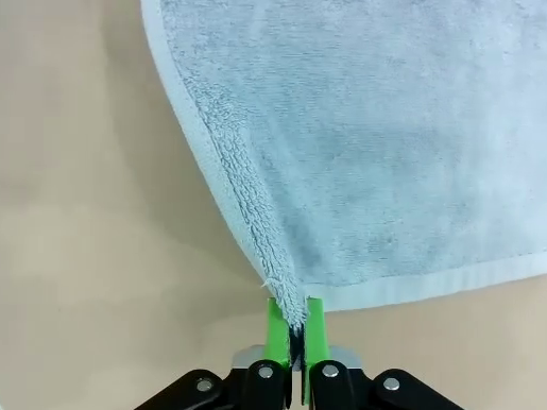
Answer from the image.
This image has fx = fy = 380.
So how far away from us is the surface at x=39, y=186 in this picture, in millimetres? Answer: The surface at x=39, y=186 lies at roughly 167 millimetres from the camera.
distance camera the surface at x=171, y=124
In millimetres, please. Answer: The surface at x=171, y=124 lies at roughly 166 millimetres from the camera.
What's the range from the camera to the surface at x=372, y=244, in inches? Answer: The surface at x=372, y=244 has a depth from the camera of 7.5 inches.
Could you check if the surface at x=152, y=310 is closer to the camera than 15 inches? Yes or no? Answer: Yes
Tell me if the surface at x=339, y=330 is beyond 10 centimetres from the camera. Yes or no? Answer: Yes
